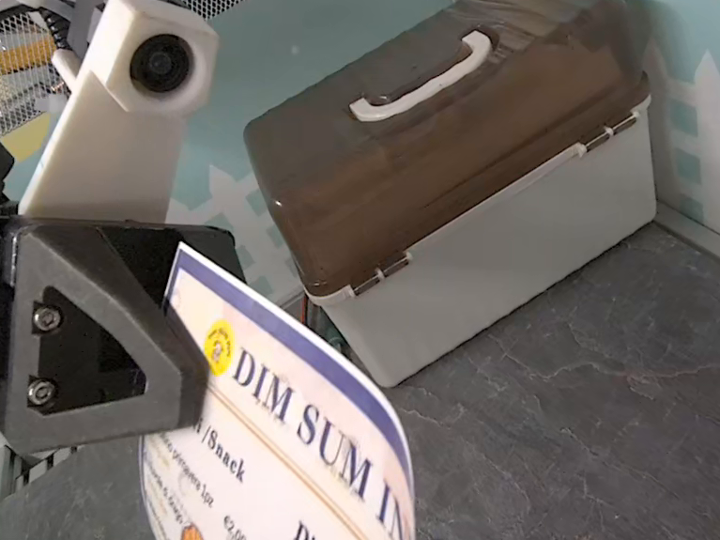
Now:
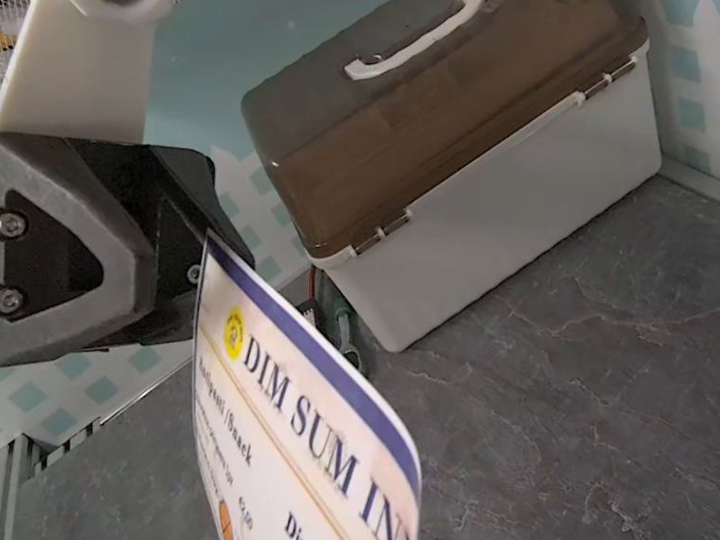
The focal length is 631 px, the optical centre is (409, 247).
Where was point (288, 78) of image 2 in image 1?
[292, 111]
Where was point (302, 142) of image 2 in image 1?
[306, 183]
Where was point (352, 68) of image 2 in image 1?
[358, 107]
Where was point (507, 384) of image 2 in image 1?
[498, 428]
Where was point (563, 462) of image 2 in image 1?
[552, 513]
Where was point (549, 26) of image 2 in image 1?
[554, 79]
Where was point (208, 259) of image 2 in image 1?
moved
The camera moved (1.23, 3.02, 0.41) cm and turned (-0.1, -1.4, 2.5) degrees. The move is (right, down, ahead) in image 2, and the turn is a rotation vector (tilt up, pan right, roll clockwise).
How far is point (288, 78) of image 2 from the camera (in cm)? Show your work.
Match in image 1: (292, 111)
Lens distortion: small, but non-square pixels can throw off triangulation
Estimated depth ~ 56.1 cm
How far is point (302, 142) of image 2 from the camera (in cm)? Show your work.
Match in image 1: (306, 183)
Lens distortion: small, but non-square pixels can throw off triangulation
Estimated depth ~ 46.7 cm
